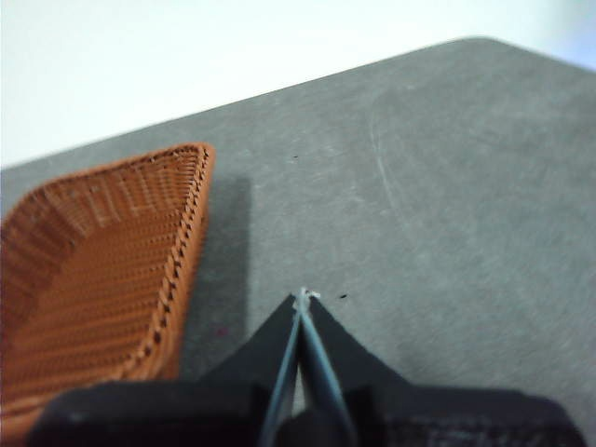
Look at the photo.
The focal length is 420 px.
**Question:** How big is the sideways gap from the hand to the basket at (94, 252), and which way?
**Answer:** 0.197 metres to the left.

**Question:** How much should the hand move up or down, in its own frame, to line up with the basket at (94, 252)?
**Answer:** 0.097 metres down.

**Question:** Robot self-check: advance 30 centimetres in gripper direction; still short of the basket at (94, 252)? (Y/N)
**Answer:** N.

